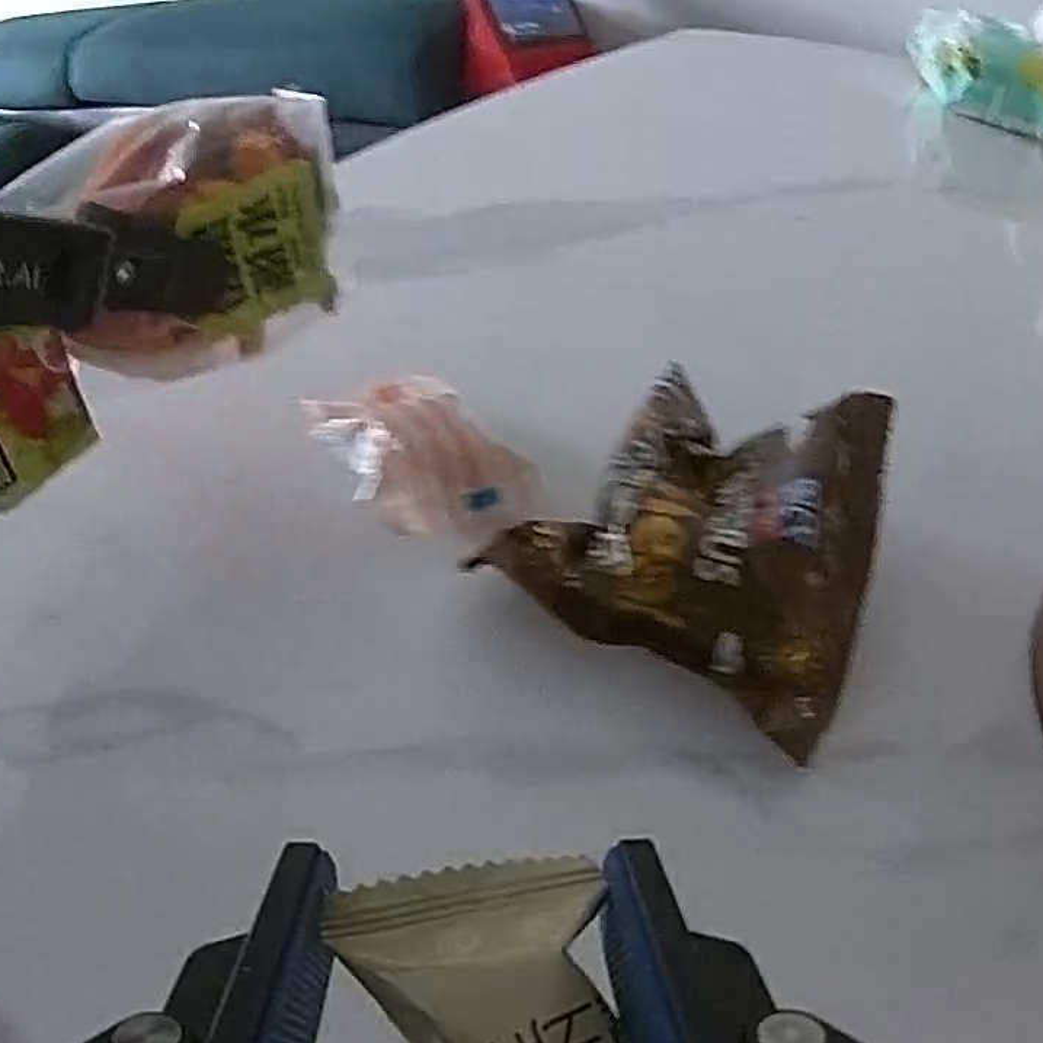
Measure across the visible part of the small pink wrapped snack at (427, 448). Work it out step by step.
Physical size ≈ 3.8 cm
Edges: (373, 508), (464, 410)
Size in pixels = sqrt((464 - 373)^2 + (508 - 410)^2) = 134 px
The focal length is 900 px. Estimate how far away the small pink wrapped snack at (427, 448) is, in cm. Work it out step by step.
Depth = focal length * physical size / size in pixels = 900 * 3.8 / 134 = 25.5 cm
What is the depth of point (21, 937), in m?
0.170
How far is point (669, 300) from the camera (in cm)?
32.2
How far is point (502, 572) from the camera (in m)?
0.213
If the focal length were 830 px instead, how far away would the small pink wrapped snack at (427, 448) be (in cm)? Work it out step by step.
Depth = focal length * physical size / size in pixels = 830 * 3.8 / 134 = 23.5 cm
